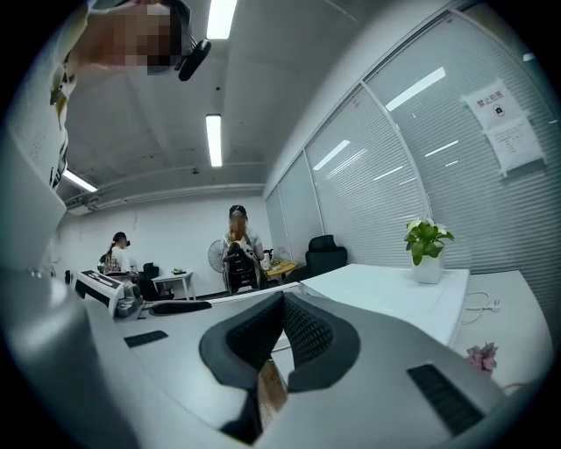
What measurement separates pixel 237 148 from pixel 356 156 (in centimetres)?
302.6

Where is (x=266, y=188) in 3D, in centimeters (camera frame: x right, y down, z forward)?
(-39.1, -93.5, 336.5)

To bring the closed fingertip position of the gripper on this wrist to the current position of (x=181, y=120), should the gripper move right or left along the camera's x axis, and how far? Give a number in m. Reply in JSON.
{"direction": "left", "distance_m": 1.995}

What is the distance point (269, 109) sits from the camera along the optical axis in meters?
2.143

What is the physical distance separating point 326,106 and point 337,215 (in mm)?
1313

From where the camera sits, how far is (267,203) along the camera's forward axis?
352.3cm

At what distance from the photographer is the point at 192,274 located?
3002 millimetres

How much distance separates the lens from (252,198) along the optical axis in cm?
371.4

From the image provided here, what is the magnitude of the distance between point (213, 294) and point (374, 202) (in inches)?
155.29

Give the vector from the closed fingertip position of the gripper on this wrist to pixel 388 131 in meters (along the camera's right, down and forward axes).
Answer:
(0.842, -0.773, 0.633)

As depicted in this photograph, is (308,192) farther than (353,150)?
Yes

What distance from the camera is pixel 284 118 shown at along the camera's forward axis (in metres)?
2.099

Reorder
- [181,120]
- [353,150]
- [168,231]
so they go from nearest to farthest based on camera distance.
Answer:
[353,150] < [181,120] < [168,231]

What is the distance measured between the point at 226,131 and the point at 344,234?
310.3cm

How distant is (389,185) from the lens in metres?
0.844

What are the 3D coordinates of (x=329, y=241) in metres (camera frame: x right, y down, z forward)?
(0.517, 0.193, 1.394)

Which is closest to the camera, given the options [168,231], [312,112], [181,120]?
[312,112]

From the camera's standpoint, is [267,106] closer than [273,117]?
Yes

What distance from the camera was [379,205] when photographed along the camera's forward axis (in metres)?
0.946

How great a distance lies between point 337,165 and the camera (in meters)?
1.291

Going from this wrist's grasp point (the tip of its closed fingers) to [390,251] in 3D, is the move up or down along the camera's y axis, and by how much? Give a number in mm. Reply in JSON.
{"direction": "down", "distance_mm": 169}

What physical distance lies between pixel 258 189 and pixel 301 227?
2.088 metres

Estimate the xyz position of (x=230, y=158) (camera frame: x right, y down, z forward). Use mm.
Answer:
(-1429, -1812, 3296)

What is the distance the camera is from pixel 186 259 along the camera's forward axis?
3.020 meters

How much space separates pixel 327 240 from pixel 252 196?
2845 millimetres

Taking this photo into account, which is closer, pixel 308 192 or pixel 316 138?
pixel 316 138

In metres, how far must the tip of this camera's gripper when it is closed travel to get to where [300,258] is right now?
2.253
